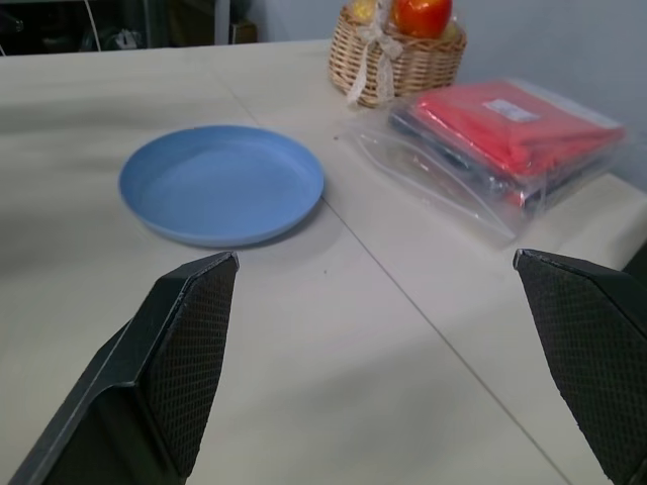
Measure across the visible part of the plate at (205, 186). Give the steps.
Physical size: about 18.9 cm
Opposite edges: (119, 186), (322, 186)
Size in the image = 322 - 119 = 203 px
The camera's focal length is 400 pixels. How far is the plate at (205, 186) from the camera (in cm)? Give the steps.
Depth = focal length * physical size / size in the image = 400 * 18.9 / 203 = 37.2 cm
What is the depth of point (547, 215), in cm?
43.1
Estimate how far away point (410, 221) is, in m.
0.40
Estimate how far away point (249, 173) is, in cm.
42.4
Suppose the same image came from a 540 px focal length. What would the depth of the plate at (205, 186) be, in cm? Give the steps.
Depth = focal length * physical size / size in the image = 540 * 18.9 / 203 = 50.3 cm
